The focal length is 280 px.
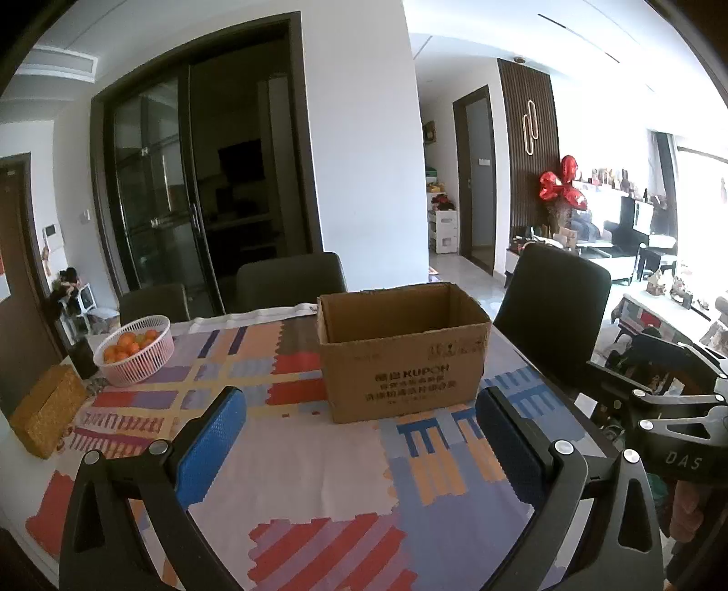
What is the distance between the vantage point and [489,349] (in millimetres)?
525

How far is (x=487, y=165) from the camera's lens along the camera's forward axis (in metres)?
2.830

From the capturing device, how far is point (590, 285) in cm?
59.3

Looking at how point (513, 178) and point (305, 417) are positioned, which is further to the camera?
point (513, 178)

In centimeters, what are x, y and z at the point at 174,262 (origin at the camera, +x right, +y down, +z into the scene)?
(-123.9, -31.5, 155.1)

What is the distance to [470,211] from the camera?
3377 millimetres

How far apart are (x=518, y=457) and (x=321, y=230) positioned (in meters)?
1.492

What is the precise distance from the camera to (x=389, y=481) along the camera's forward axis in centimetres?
30.5

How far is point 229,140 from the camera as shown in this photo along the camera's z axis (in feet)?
4.470

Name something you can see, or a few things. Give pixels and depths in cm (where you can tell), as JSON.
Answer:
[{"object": "yellow woven box", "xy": [46, 416]}, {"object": "open brown cardboard box", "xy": [401, 368], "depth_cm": 35.7}, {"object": "patterned tablecloth", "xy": [319, 468], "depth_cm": 33.0}]

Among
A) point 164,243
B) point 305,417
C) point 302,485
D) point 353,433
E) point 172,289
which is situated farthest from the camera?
point 164,243

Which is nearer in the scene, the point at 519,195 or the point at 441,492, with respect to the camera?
the point at 441,492

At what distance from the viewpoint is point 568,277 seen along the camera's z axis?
2.193ft

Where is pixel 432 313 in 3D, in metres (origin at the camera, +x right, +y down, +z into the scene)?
(0.126, 0.008, 0.488)

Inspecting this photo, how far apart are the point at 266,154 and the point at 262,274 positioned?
102.5 cm

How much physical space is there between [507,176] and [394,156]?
152.2cm

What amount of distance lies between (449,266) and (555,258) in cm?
257.2

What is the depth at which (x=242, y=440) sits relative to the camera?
1.226ft
